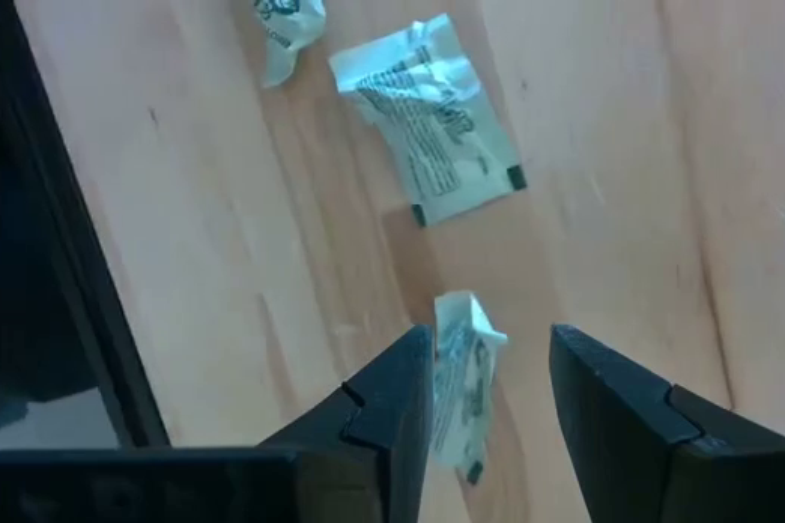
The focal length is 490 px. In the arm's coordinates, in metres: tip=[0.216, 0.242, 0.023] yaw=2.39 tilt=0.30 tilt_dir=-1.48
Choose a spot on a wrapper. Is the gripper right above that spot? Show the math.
Wrapper: at (462, 374)
Where the gripper would land: (518, 316)
Gap right in the image ≈ -0.015 m
Gap up in the image ≈ -0.016 m
Image right, in the arm's axes = (cos(yaw), sin(yaw)) = (cos(2.39), sin(2.39)) = (-0.731, 0.683)
Image up, in the arm's axes = (-sin(yaw), cos(yaw)) = (-0.683, -0.731)
Move = gap right × image right + gap up × image up = -0.015 × (-0.731, 0.683) + (-0.016) × (-0.683, -0.731) = (0.022, 0.001) m
New position = tip + move = (0.216, 0.242) + (0.022, 0.001) = (0.238, 0.243) m
Length of the move = √(0.022² + 0.001²) = 0.022 m
Lined up (within 0.02 m)? 0.022 ≥ 0.02, so no
